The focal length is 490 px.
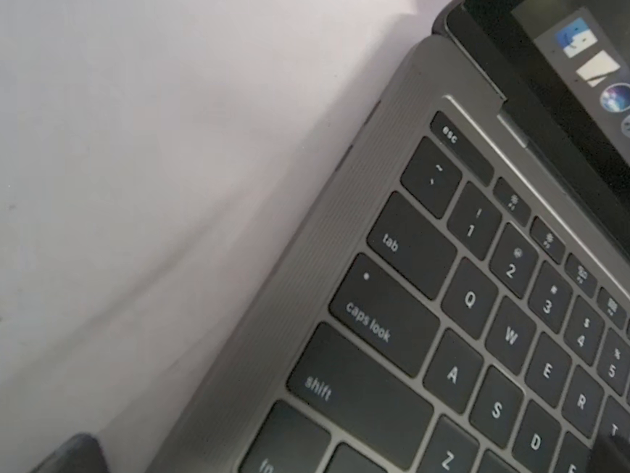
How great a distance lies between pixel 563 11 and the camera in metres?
0.126

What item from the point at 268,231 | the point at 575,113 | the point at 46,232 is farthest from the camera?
the point at 575,113

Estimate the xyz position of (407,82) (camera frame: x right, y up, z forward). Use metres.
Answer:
(0.027, 0.041, 0.134)

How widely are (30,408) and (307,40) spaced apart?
0.322 feet

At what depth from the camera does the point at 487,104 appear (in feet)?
0.477

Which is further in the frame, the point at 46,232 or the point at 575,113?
the point at 575,113

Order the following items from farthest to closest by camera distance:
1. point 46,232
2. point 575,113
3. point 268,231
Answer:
point 575,113 > point 268,231 > point 46,232

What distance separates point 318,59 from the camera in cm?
12.8

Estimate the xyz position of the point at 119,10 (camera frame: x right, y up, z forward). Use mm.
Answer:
(-42, 47, 107)

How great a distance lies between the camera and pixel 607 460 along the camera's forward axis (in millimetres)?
93

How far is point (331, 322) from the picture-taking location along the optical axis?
12.3 centimetres

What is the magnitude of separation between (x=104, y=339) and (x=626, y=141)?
157 mm

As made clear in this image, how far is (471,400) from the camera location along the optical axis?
0.140 metres

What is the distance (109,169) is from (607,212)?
0.528ft

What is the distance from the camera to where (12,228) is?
3.96 inches

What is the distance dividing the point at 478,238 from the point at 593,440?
81mm

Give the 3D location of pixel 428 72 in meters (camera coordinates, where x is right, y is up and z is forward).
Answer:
(0.033, 0.045, 0.137)

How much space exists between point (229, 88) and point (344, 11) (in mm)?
40

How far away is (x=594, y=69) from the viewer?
5.29 inches

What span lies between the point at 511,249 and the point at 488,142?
0.032 m

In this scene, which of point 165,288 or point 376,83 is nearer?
point 165,288

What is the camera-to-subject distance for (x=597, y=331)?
0.539 feet

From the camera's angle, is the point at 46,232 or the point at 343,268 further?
the point at 343,268
